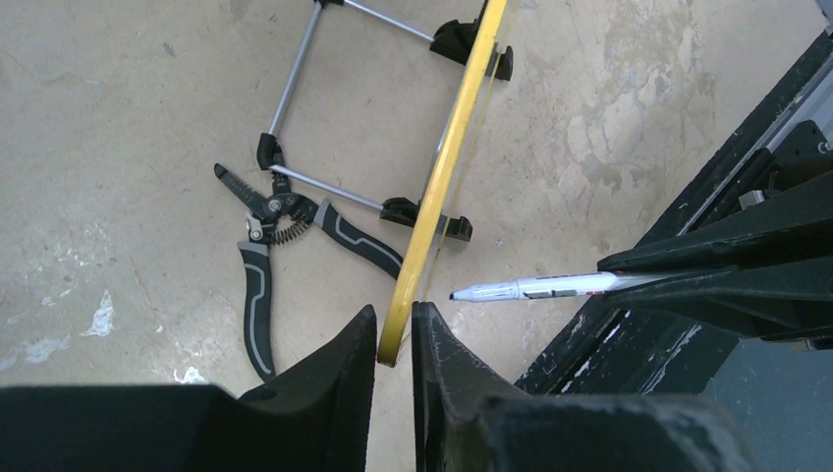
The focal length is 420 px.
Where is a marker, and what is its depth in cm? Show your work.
Position in the image: (585, 284)
Edge pixels: (450, 295), (670, 277)
Apparent span = sqrt((670 - 450)^2 + (295 - 277)^2) = 221 px
Real span ≈ 9.6 cm
Distance from the camera = focal length * real span / apparent span = 420 * 9.6 / 221 = 18.2 cm
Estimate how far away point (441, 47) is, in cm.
35.1
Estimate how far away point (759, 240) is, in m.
0.170
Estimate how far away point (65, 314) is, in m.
0.268
